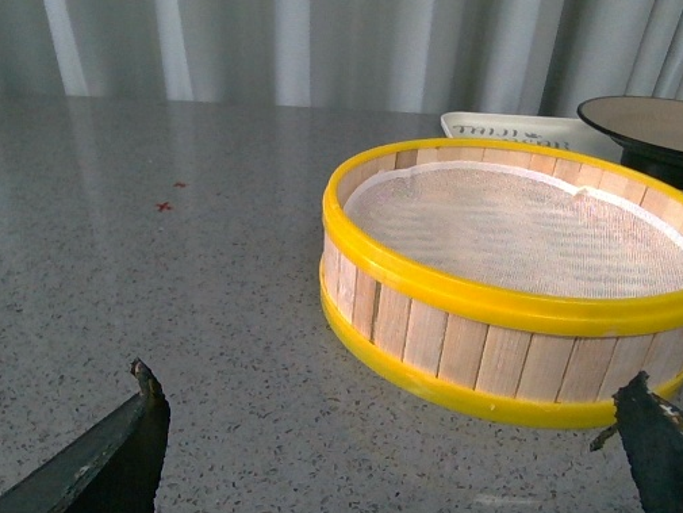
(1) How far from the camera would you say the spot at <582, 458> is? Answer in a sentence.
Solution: In camera coordinates, the spot at <582, 458> has a depth of 226 mm.
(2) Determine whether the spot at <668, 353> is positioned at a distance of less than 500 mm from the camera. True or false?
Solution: true
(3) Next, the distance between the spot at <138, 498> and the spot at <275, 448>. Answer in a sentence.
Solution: The straight-line distance between the spot at <138, 498> and the spot at <275, 448> is 146 mm.
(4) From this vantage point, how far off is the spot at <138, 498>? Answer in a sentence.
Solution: The camera is separated from the spot at <138, 498> by 84 mm.
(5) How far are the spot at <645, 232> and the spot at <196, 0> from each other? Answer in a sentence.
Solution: Between the spot at <645, 232> and the spot at <196, 0>, the distance is 579 mm.
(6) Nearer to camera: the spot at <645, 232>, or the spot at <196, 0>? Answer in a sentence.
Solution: In this photo, of the spot at <645, 232> and the spot at <196, 0>, the one closer to the camera is the spot at <645, 232>.
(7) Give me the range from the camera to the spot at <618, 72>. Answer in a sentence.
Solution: The spot at <618, 72> has a depth from the camera of 692 mm.
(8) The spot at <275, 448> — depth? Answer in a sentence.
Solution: The spot at <275, 448> appears at a camera distance of 223 mm.
